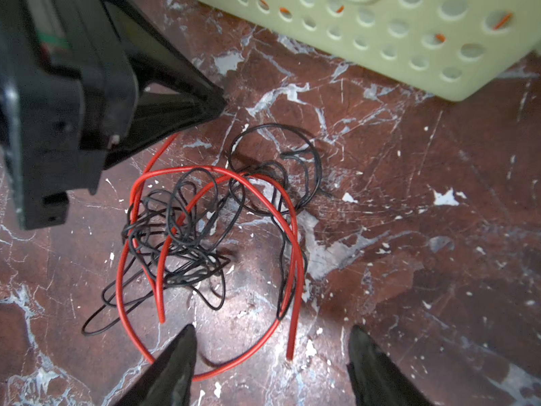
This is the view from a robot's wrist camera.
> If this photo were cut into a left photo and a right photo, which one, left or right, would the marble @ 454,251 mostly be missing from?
left
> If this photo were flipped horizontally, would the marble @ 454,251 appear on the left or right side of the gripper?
left
